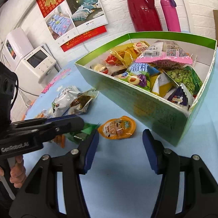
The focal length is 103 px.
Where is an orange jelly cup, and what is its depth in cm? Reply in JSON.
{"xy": [116, 128], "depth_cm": 12.8}
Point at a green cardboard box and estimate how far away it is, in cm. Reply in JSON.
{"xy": [141, 104], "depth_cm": 9.6}
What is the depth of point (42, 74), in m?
0.52
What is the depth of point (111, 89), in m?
0.14
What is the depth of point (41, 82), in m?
0.56
